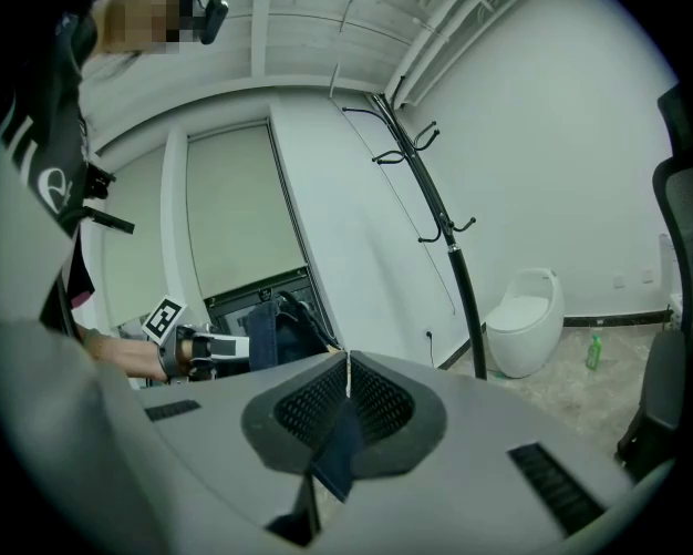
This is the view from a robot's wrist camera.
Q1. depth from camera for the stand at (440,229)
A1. 56.1 centimetres.

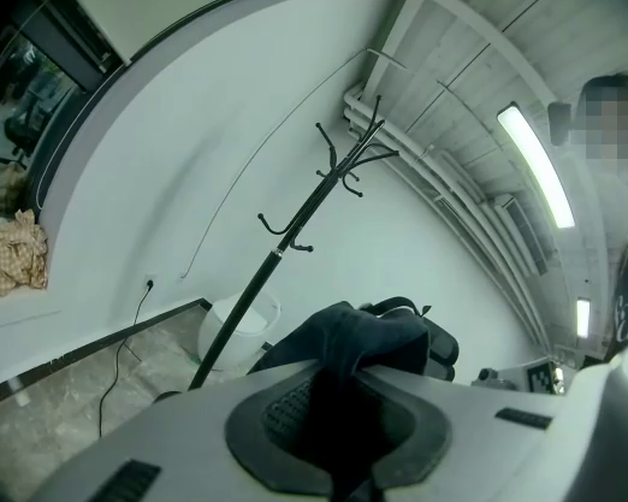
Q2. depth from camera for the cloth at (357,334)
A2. 9.1 centimetres.

